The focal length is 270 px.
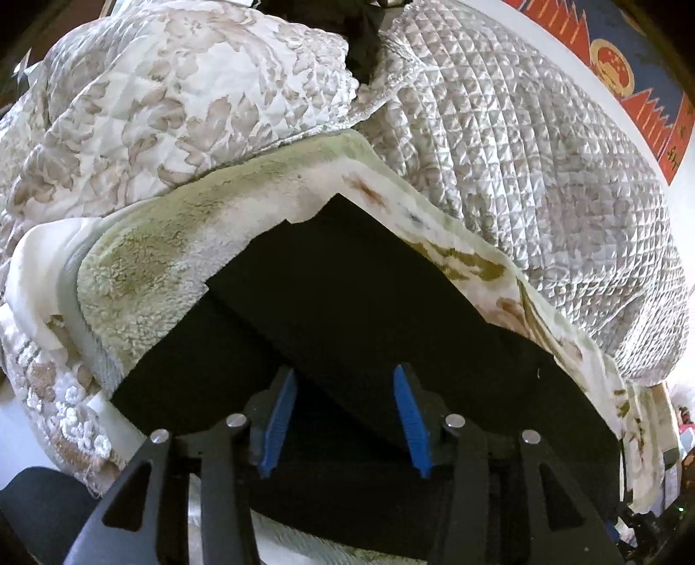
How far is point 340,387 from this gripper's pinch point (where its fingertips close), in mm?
10

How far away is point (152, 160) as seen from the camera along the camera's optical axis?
13.8cm

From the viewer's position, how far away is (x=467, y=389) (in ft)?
0.562

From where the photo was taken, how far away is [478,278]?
0.325m

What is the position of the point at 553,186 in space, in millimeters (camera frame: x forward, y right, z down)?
(383, 429, -230)

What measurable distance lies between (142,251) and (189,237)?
31 millimetres

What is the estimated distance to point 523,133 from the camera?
35.6 cm

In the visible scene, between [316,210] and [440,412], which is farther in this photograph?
[316,210]

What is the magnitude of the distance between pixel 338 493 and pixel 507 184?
54.0 centimetres

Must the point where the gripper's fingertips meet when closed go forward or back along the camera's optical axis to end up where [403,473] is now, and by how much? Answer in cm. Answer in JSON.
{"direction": "back", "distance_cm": 2.0}

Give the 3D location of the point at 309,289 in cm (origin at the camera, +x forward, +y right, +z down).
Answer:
(15.3, -1.9, -0.5)

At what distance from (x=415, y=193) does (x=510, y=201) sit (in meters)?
0.204

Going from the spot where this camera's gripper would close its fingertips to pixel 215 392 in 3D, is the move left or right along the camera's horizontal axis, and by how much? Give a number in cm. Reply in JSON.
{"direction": "left", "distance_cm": 5.3}

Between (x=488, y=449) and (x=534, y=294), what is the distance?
19.44 inches

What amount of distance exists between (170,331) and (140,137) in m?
0.148

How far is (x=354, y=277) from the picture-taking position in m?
0.177

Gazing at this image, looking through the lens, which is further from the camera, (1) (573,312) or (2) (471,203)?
(1) (573,312)

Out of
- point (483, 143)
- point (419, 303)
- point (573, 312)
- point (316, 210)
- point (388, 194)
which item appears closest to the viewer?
point (419, 303)

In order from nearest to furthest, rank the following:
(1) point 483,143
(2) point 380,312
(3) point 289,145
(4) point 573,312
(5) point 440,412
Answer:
(5) point 440,412 → (2) point 380,312 → (3) point 289,145 → (1) point 483,143 → (4) point 573,312

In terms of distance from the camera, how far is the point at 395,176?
0.409 m

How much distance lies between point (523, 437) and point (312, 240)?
16.5cm

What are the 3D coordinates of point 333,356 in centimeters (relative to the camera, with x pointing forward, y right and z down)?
(13.5, -0.5, 3.0)

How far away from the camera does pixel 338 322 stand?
0.149m

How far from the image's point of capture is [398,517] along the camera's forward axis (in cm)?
9.5

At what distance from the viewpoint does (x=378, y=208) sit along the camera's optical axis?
28.7 cm

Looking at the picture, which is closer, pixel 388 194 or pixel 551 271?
pixel 388 194

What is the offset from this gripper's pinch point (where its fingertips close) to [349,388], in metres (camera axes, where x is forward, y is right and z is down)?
(-0.003, 0.003, 0.010)
